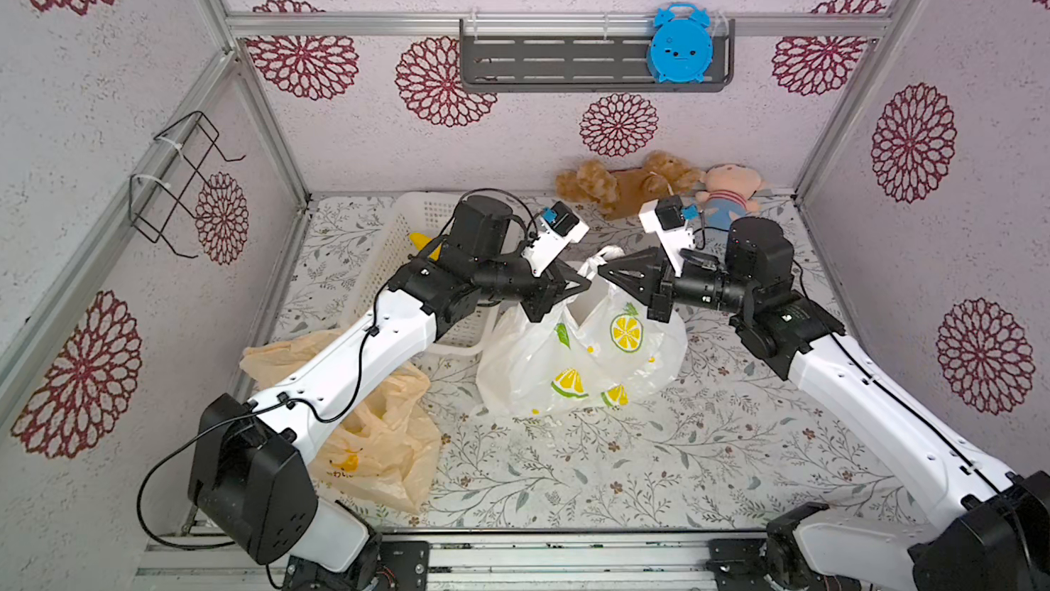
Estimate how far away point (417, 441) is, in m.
0.84
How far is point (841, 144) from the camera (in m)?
1.13
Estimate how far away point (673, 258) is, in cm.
62.8
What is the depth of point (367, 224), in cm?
119.0
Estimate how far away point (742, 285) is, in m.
0.62
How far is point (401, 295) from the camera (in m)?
0.55
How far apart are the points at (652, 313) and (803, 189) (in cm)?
81.2
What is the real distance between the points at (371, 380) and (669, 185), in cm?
81.7
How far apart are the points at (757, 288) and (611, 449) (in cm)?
42.6
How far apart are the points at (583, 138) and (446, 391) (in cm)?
61.5
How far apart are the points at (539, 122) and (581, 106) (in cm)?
9.6
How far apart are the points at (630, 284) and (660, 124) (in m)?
0.58
